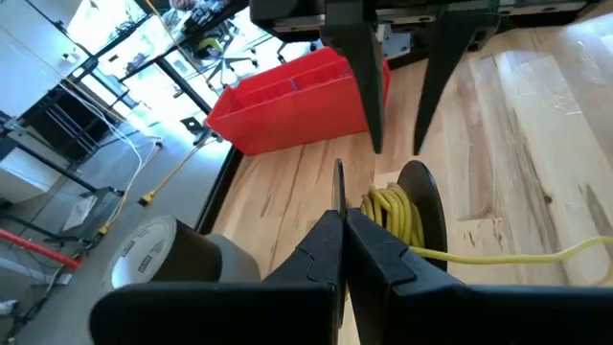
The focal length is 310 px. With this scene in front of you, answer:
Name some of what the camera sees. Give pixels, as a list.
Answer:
- small black spool (397,207)

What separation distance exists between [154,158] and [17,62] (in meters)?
1.611

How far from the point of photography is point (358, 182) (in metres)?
0.415

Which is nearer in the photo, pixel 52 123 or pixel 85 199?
pixel 85 199

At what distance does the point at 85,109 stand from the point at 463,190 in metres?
4.811

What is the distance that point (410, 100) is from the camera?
1.532ft

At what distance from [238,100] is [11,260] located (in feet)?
10.710

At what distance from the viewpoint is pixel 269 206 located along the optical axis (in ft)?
1.573

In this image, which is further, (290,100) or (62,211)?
(62,211)

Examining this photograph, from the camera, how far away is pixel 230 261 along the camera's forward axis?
37.5 cm

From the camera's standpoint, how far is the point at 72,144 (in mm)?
3883

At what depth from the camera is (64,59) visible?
11.027 ft

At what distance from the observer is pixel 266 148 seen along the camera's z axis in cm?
56.7

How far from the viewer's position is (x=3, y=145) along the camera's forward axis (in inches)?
97.22

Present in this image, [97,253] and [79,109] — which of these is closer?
[97,253]

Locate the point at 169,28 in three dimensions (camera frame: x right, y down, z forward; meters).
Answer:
(-1.078, -1.133, 2.363)

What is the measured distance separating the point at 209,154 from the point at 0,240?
190.2cm

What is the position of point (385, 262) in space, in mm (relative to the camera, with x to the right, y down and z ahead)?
(17, 19, 67)
